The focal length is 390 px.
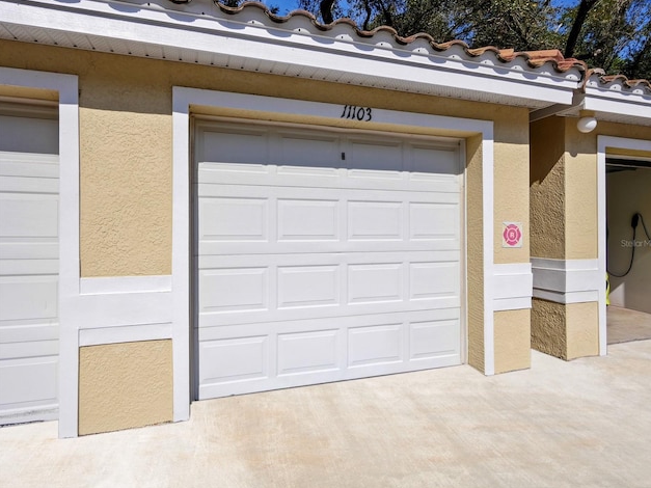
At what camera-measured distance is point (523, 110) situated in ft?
15.6

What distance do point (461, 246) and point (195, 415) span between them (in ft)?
11.7

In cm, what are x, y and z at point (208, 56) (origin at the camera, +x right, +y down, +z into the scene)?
(-103, -164, 338)

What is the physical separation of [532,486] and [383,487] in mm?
1024

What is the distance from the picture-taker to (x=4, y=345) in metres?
3.36

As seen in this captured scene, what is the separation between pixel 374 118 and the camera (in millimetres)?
4157

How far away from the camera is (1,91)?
10.5 feet

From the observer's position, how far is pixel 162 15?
3.09 meters

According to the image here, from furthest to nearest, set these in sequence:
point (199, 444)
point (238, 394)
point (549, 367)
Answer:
1. point (549, 367)
2. point (238, 394)
3. point (199, 444)

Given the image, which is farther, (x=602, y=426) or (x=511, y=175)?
(x=511, y=175)

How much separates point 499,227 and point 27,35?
4939mm

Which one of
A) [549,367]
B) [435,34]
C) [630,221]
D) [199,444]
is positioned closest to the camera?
[199,444]

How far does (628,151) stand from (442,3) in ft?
18.8

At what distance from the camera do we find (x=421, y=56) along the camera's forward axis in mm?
3877

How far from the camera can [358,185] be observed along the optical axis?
4.46m

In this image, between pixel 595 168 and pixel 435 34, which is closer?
pixel 595 168

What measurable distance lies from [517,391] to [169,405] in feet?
11.7

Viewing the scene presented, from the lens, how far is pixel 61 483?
8.78ft

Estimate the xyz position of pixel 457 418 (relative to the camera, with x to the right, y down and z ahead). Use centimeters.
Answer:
(122, 162, 357)

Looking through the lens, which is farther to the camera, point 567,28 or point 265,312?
point 567,28

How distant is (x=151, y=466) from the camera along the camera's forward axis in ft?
9.39

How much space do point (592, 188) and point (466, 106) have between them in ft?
7.48

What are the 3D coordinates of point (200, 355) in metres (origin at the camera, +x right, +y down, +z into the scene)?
(-1.26, 1.13, 3.92)
